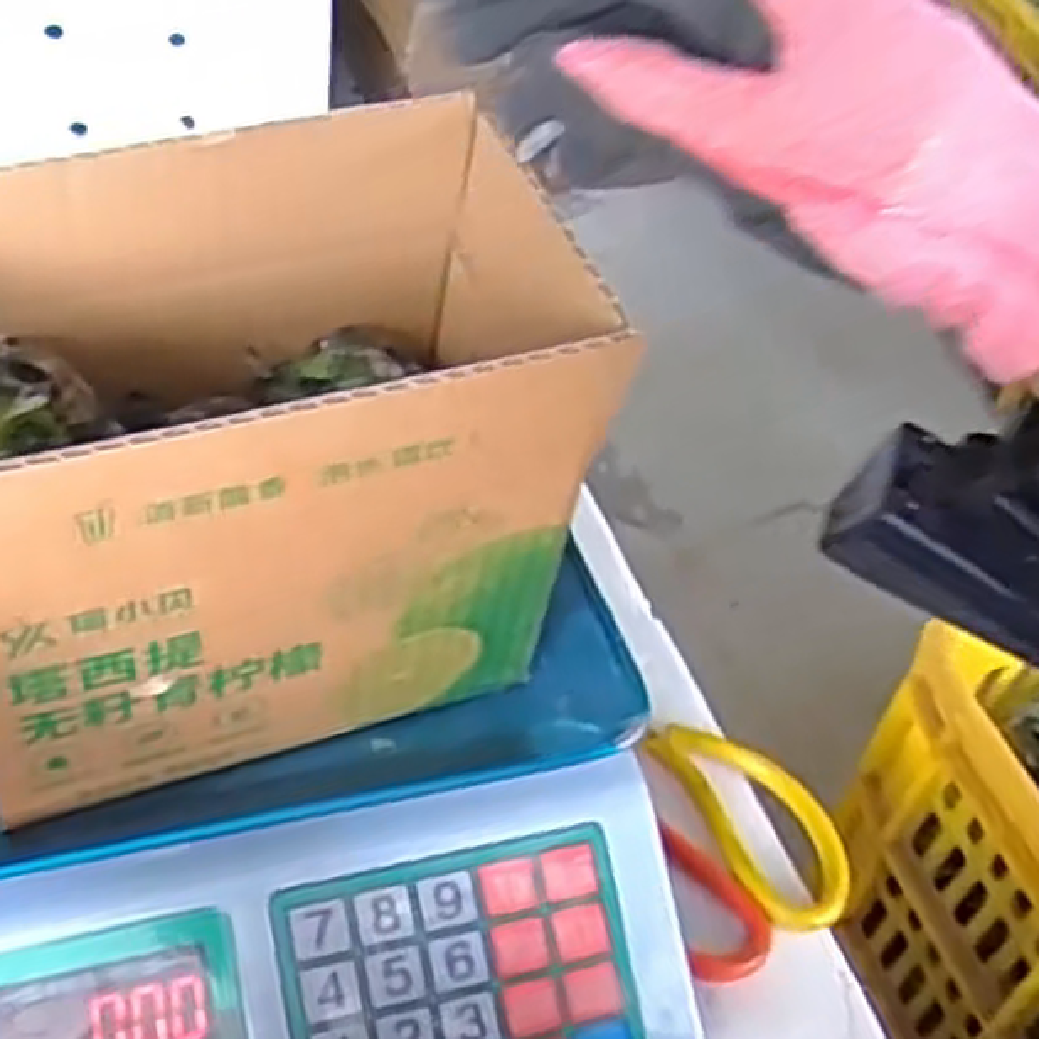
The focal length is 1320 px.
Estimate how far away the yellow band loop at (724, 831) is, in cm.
53.3
